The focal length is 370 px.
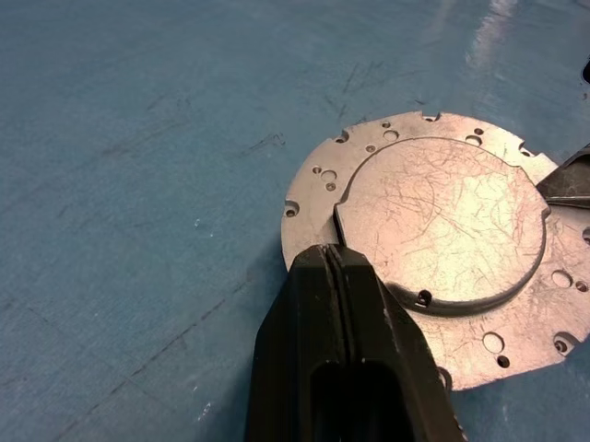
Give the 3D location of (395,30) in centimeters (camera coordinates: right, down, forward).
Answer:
(9.3, -17.9, 33.5)

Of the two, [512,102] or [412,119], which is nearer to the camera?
[412,119]

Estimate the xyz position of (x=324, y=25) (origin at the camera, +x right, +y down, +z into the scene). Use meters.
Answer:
(0.026, -0.175, 0.319)

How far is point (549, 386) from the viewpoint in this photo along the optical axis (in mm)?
145

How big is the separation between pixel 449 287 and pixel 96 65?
251 millimetres

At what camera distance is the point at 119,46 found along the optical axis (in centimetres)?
25.1

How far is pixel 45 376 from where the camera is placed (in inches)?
4.83

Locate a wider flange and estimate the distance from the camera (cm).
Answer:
[313, 197], 11.9 cm

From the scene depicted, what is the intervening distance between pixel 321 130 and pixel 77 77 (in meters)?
0.155

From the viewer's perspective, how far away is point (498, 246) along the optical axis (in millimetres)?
102

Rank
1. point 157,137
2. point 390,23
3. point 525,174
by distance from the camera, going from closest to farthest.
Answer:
point 525,174, point 157,137, point 390,23

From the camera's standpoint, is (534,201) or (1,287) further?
(1,287)

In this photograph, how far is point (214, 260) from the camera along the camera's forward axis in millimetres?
159

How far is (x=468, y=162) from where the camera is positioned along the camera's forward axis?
120 millimetres

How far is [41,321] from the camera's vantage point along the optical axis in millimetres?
133

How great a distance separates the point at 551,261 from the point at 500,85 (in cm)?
25.5

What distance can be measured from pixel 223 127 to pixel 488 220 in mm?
159

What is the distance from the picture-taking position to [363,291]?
0.072 m
